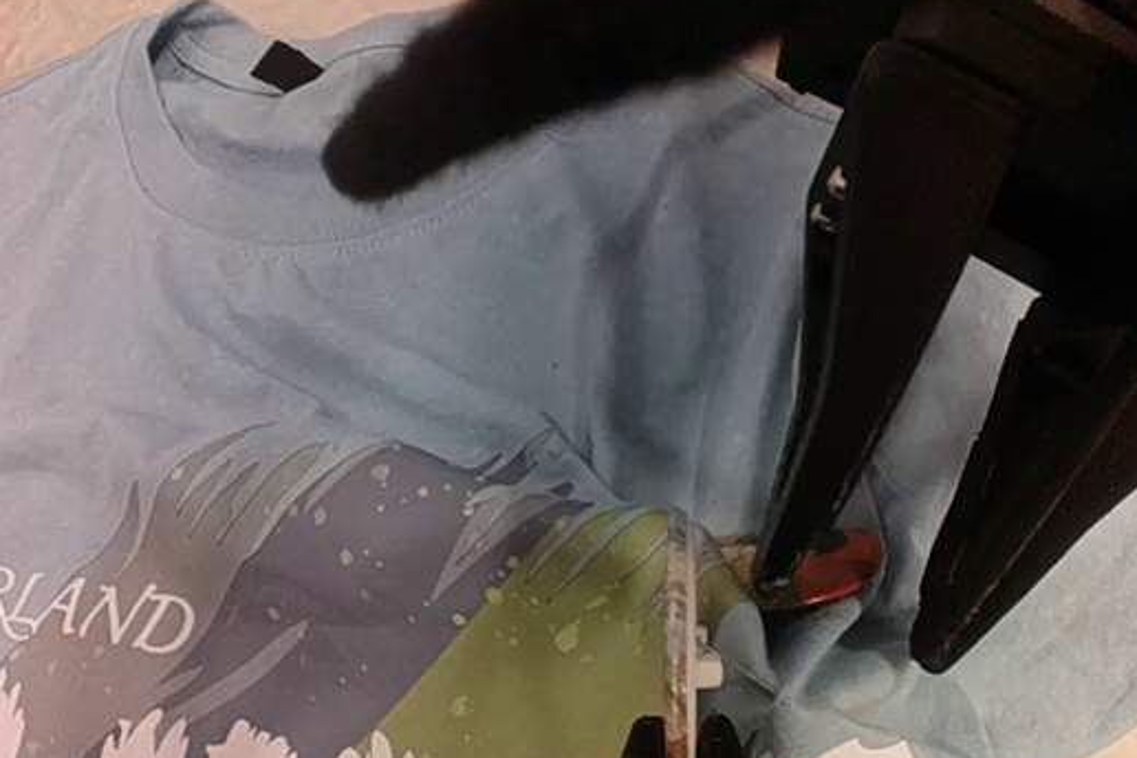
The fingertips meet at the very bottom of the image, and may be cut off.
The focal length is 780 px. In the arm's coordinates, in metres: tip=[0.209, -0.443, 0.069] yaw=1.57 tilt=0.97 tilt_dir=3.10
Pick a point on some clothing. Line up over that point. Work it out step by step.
Clothing: pixel (322, 468)
Going straight down, the gripper lands at: (661, 750)
Gap right in the picture ≈ -0.076 m
Gap up in the picture ≈ 0.058 m
Picture right, in the arm's axes = (cos(yaw), sin(yaw)) = (cos(1.57), sin(1.57)) = (0.001, 1.000)
Picture up, in the arm's axes = (-sin(yaw), cos(yaw)) = (-1.000, 0.001)
Move = gap right × picture right + gap up × picture up = -0.076 × (0.001, 1.000) + 0.058 × (-1.000, 0.001) = (-0.058, -0.076) m
New position = tip + move = (0.209, -0.443) + (-0.058, -0.076) = (0.151, -0.519) m
Distance to move = √((-0.058)² + (-0.076)²) = 0.096 m
Lined up already (within 0.02 m)? 0.096 ≥ 0.02, so no
